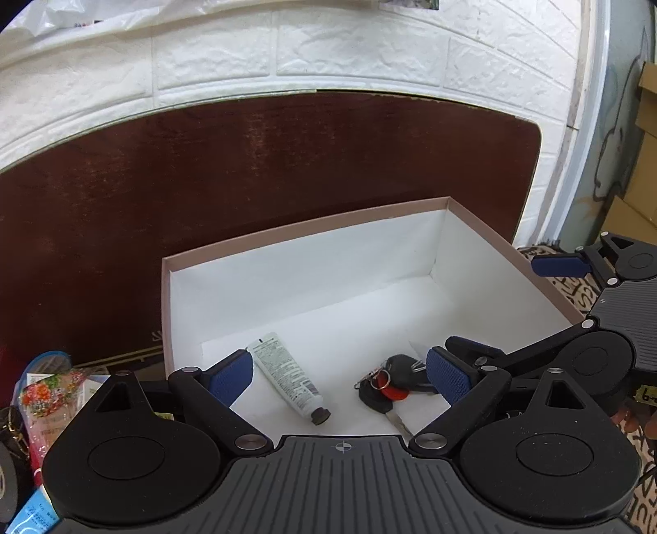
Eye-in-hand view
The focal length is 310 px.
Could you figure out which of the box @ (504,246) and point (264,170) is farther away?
the box @ (504,246)
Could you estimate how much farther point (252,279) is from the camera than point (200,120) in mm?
approx. 92 mm
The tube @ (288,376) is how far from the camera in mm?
approx. 272 mm
